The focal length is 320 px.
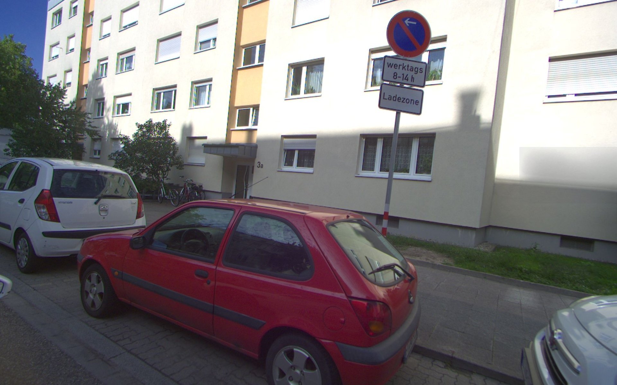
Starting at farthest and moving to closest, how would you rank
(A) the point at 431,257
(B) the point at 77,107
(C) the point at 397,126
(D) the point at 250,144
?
1. (B) the point at 77,107
2. (D) the point at 250,144
3. (A) the point at 431,257
4. (C) the point at 397,126

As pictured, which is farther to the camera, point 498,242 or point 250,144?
point 250,144

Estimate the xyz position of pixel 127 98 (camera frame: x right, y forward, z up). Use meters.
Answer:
(-11.91, 20.67, 6.46)

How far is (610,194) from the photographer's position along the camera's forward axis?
9.15 meters

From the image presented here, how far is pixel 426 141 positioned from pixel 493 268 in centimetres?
466

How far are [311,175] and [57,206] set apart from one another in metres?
8.38

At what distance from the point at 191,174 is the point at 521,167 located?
1412 cm

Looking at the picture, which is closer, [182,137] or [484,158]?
[484,158]

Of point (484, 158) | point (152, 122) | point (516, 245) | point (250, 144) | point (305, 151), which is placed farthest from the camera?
point (152, 122)

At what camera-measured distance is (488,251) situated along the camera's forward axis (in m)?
8.08

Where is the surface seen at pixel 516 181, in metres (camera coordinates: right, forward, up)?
(6.68, 10.24, 0.60)

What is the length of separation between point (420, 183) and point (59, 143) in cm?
2164

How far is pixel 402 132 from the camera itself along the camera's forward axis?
4031mm

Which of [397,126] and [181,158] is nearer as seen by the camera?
[397,126]

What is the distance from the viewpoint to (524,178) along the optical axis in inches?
399

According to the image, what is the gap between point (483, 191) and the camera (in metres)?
8.56

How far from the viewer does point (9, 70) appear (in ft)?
141

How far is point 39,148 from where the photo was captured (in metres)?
19.4

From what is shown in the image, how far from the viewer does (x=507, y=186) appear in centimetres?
1041

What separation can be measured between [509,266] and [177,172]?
15.4 m

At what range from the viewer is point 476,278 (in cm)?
626

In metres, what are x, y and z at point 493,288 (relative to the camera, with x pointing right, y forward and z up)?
(3.26, 5.64, -1.50)

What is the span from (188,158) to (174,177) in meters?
1.32
